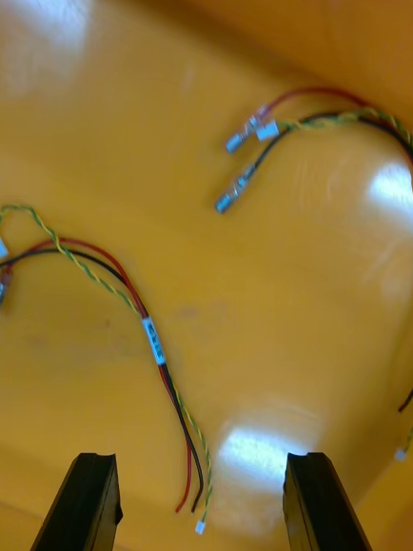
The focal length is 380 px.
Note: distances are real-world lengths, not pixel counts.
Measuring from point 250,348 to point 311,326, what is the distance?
3.0 cm

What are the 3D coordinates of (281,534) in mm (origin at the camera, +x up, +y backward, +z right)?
(-151, -215, 44)

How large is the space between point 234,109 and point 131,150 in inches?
1.73

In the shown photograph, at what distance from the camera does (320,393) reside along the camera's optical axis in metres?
0.19

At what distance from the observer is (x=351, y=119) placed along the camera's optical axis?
14.6cm

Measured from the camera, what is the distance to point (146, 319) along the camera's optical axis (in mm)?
173

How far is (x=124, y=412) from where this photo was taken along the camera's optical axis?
0.19m

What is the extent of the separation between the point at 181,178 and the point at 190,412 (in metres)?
0.12

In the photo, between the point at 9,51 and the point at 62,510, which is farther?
the point at 9,51

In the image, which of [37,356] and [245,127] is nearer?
[245,127]

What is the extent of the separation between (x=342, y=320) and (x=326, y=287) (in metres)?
0.02

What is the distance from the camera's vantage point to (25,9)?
0.451 feet

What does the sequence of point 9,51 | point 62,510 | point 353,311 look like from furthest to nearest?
1. point 353,311
2. point 9,51
3. point 62,510

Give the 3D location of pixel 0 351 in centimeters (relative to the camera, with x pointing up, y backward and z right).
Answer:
(-3.7, -17.9, -10.0)

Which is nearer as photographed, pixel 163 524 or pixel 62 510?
pixel 62 510

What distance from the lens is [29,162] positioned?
153 millimetres

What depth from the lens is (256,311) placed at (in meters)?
0.17

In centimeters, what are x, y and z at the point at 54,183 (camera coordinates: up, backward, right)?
(3.8, -15.6, -6.3)

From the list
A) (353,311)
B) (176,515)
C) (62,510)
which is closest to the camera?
(62,510)

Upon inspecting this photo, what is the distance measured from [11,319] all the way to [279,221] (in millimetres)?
131

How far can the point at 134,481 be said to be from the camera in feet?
0.67

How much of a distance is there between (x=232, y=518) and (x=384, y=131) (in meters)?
0.21

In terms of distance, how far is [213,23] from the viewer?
0.457 ft
